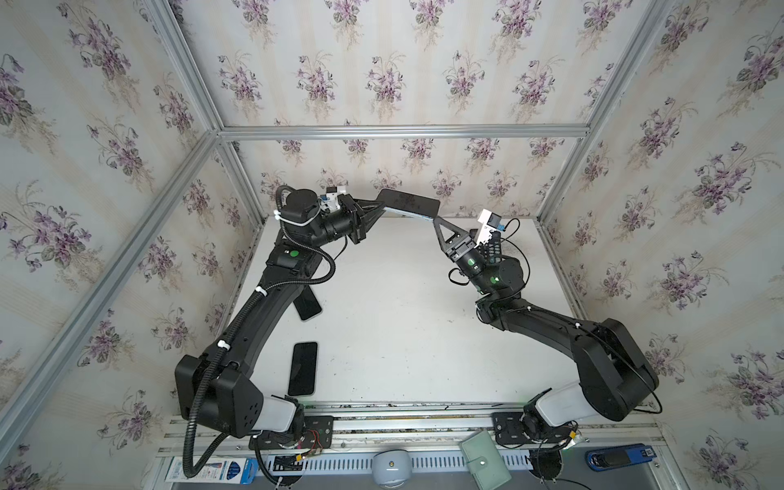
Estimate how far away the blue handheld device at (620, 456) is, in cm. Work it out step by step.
Real span ≈ 16.0 cm
Edge pixels: (585, 461), (655, 450)
Span in pixels = sqrt((655 - 585)^2 + (461 - 450)^2) = 71 px
Focal length ≈ 300 px
Distance from the camera = focal length * real span / span in pixels = 300 * 16.0 / 71 = 67.6 cm
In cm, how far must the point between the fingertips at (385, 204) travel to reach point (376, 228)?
6.1
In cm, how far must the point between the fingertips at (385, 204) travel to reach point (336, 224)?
13.3
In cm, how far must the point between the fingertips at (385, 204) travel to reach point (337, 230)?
13.7
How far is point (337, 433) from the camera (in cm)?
75.0
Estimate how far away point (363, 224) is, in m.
0.634
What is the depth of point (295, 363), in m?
0.849
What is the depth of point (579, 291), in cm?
107.1
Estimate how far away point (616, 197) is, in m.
0.893
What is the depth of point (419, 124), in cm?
101.4
